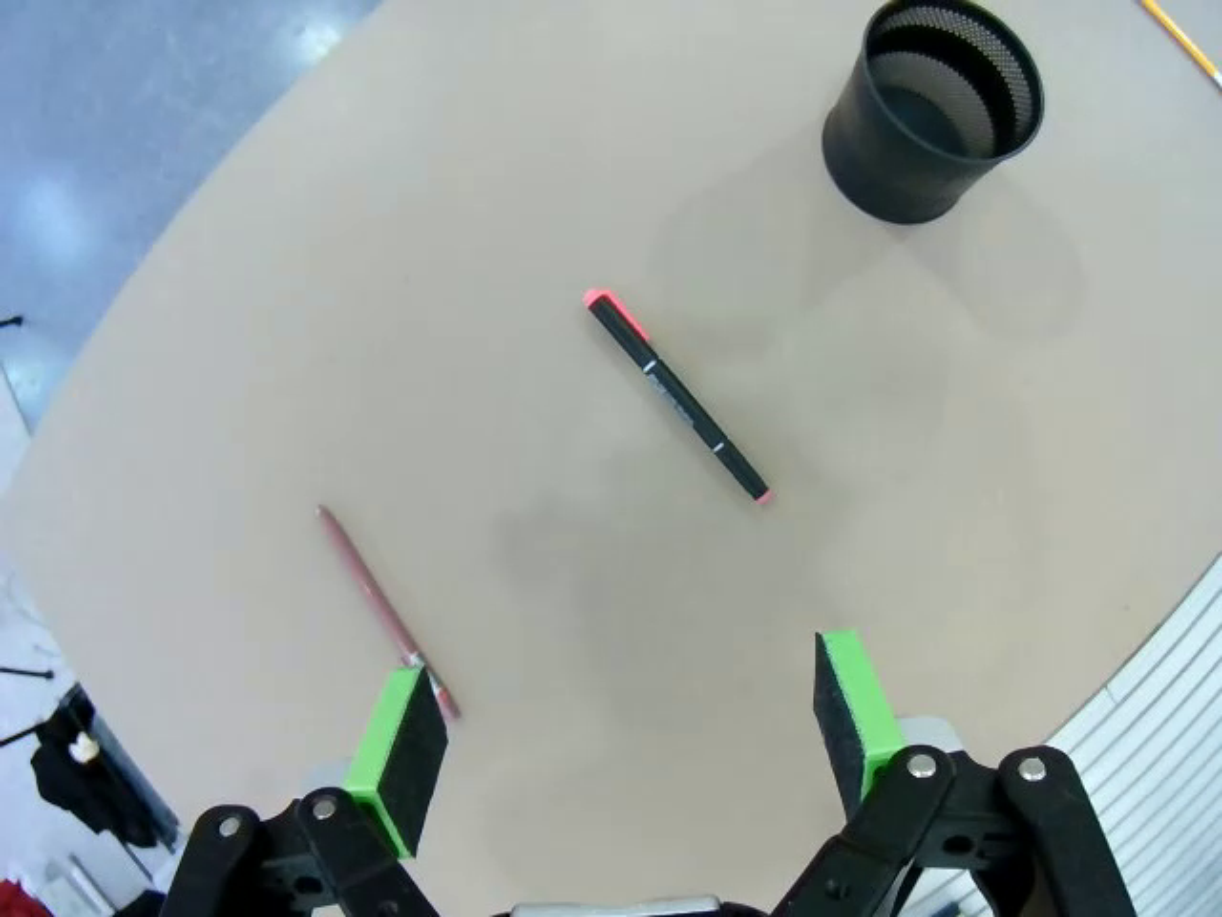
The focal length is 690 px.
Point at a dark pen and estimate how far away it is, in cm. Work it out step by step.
Pixel: (680, 396)
Endpoints: (592, 291), (766, 499)
Apparent size = sqrt((766 - 592)^2 + (499 - 291)^2) = 271 px
Physical size: about 13.5 cm
Depth = focal length * physical size / apparent size = 690 * 13.5 / 271 = 34.4 cm
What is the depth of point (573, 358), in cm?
35.1
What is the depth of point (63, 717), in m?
1.423
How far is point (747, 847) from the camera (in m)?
0.361
